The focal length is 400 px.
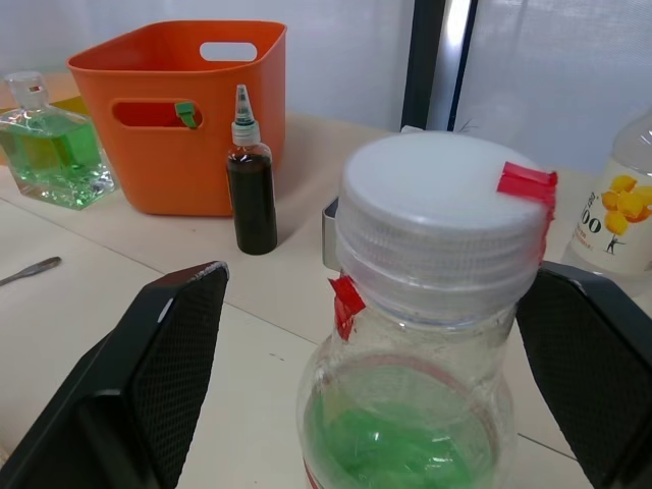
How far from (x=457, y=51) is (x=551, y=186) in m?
0.699

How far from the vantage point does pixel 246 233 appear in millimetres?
354

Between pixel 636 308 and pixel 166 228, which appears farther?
pixel 166 228

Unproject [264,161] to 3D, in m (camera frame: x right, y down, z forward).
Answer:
(-0.051, -0.064, 0.332)

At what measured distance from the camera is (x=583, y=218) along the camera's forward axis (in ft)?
1.008

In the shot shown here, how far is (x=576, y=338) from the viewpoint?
71mm

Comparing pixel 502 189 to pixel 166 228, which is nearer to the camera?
pixel 502 189

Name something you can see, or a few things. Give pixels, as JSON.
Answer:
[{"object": "juice bottle", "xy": [428, 408]}]

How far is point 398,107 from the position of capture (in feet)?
2.464

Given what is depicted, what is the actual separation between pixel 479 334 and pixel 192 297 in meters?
0.053

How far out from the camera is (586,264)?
0.306 metres

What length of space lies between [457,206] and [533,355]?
0.155 ft

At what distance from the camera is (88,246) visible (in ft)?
1.234

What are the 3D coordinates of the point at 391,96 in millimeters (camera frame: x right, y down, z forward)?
(123, -265, 746)

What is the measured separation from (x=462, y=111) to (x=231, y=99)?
502mm

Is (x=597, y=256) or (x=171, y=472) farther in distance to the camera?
(x=597, y=256)

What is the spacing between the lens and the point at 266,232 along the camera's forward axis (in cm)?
36.0

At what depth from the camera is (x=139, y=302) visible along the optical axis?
6.9 centimetres
